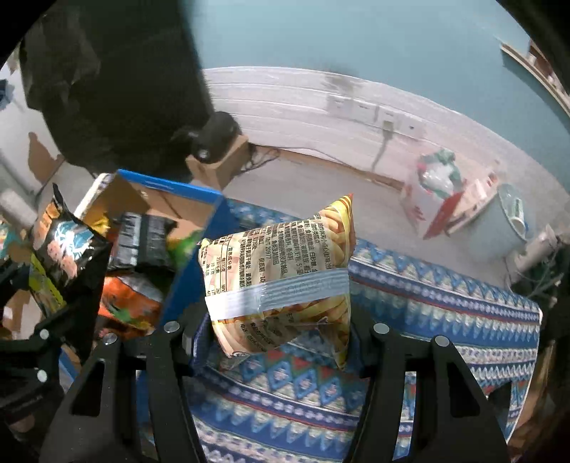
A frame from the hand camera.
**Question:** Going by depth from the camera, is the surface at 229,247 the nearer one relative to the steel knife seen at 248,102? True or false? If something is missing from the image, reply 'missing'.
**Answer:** missing

**Question:** Verify: the surface at 356,162 has smaller depth from the camera than the surface at 239,329. True or false?
**Answer:** False

**Question:** Any blue zigzag-patterned cloth in view? True or false?
**Answer:** True

**Question:** Where in the image do you see a blue-edged brown box, and how far from the camera (in centimeters)? If something is missing from the image, reply 'missing'.
**Answer:** 200,199, 25.8cm

